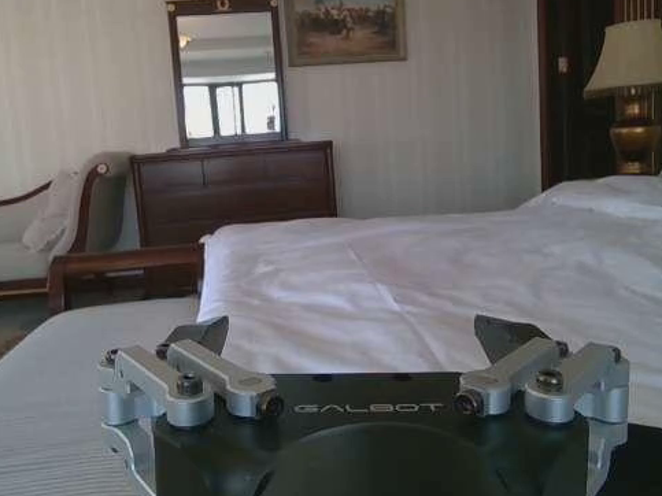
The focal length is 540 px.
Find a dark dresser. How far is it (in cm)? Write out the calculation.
Pixel: (193, 189)
Edges: (136, 200), (334, 182)
Size in the image = √((334 − 136)² + (200 − 182)²) = 199 px
Actual size ≈ 113.6 cm
Distance = focal length × actual size / size in the image = 540 × 113.6 / 199 = 308.3 cm
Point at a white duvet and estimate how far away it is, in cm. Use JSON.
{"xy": [642, 265], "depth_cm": 89.4}
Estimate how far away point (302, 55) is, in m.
3.565
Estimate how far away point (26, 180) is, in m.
3.419
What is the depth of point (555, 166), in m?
3.694
